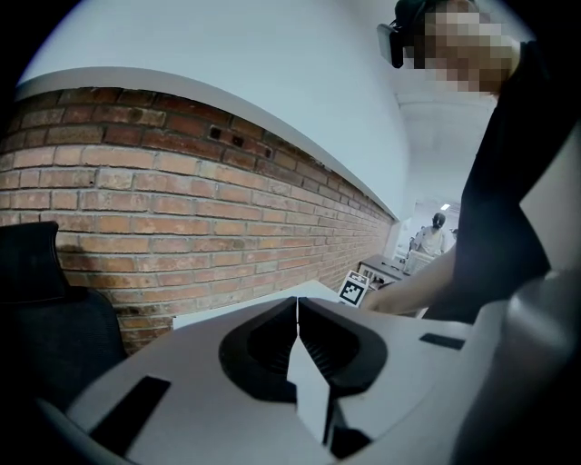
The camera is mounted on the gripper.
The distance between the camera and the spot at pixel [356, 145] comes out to 592 mm.
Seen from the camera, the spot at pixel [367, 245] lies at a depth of 1570 mm.
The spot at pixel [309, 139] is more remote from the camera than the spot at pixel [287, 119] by 77 mm.
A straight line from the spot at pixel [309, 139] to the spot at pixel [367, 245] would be 1531 mm long.
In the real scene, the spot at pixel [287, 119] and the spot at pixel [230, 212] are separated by 341 mm, point to point.
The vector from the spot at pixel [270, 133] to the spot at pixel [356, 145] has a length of 439 mm.
